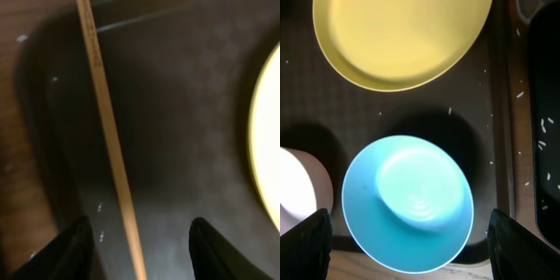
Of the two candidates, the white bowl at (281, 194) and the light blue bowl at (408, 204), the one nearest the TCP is the light blue bowl.
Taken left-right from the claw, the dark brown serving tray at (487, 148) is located 2.9 inches to the right.
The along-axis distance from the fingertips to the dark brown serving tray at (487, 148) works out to 5.5 inches.
